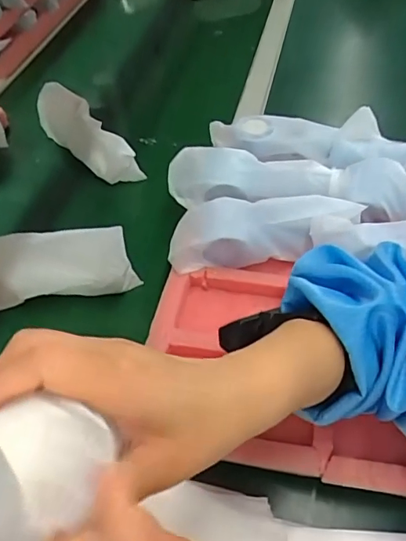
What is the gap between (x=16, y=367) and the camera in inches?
8.78

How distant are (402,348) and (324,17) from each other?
93.1 cm

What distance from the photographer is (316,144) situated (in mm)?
588

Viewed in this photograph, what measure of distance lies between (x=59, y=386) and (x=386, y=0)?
1.175 m

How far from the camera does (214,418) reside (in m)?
0.251

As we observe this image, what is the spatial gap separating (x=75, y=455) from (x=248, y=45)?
3.910ft

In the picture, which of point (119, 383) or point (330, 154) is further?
point (330, 154)

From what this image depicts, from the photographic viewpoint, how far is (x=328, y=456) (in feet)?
1.271

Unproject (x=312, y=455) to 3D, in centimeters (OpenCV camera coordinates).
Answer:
(8.6, 14.5, 38.9)

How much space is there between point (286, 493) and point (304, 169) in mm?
321

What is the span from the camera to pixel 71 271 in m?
0.503

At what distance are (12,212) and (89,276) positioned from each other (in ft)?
0.898

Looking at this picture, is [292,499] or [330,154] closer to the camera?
[292,499]

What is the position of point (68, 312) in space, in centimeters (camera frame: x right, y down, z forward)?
(-15.7, 4.9, 57.8)

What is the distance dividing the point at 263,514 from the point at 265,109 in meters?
0.936

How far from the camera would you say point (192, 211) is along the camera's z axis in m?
0.536

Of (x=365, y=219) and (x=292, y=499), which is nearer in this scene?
(x=292, y=499)

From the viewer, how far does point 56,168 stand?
729 mm

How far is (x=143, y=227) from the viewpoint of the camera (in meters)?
0.791

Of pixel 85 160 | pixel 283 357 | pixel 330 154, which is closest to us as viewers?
pixel 283 357

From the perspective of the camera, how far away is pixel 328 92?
3.773 ft

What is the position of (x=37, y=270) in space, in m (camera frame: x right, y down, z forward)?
(-0.167, -0.001, 0.499)

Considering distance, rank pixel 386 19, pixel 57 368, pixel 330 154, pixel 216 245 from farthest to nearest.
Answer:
pixel 386 19 > pixel 330 154 > pixel 216 245 > pixel 57 368
